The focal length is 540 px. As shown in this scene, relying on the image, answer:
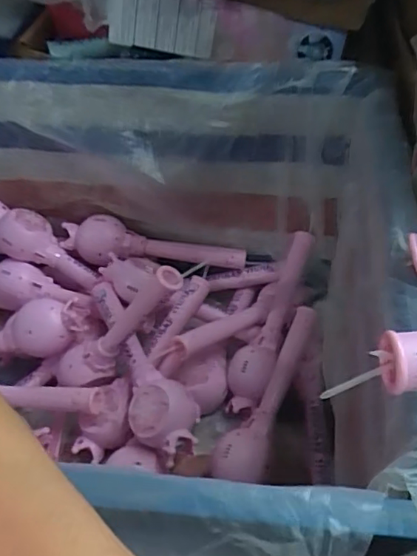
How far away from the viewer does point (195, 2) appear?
2.481 feet

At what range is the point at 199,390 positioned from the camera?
802mm

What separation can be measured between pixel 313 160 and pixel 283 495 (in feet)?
1.976

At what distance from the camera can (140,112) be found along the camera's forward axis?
79.2cm

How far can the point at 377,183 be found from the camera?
56.3 centimetres

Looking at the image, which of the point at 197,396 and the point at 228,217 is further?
the point at 228,217

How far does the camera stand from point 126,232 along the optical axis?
923 millimetres

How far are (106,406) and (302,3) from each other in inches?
23.71

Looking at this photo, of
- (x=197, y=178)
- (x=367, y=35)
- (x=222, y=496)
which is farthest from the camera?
(x=197, y=178)

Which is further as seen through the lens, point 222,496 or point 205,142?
point 205,142

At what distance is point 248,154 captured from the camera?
815mm

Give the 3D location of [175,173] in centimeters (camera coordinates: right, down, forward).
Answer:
(-5.1, -16.5, 85.9)

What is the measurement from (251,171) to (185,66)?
18.1cm

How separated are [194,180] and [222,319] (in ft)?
0.733

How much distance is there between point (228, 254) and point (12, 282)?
357 mm

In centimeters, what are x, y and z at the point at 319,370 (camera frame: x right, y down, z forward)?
(16.5, 13.6, 79.7)

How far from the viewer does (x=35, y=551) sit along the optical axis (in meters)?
0.214

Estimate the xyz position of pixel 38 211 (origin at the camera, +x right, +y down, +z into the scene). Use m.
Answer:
(-0.292, -0.114, 0.951)

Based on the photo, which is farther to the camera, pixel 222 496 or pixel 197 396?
pixel 197 396

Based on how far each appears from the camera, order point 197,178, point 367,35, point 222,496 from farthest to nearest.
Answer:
point 197,178
point 367,35
point 222,496

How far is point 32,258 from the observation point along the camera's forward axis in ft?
2.995

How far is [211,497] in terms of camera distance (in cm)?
30.8

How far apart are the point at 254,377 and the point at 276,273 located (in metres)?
0.227
